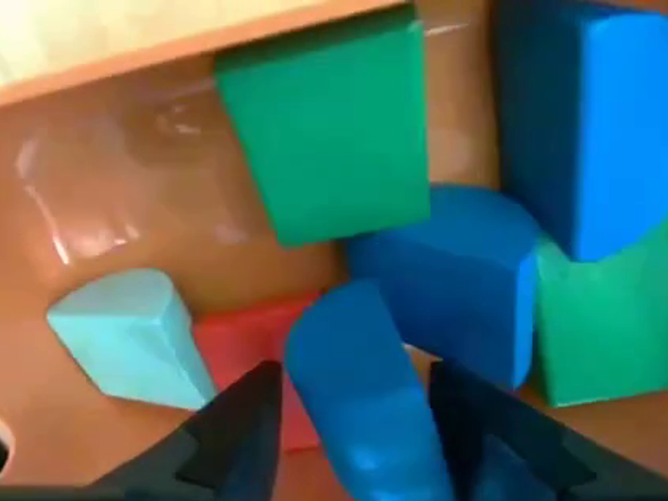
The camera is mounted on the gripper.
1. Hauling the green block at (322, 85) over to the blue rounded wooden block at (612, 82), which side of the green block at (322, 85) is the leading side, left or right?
right
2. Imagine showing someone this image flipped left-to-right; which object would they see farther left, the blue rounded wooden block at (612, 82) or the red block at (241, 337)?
the blue rounded wooden block
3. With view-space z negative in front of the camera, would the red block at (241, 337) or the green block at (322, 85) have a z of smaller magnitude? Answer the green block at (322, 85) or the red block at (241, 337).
the green block
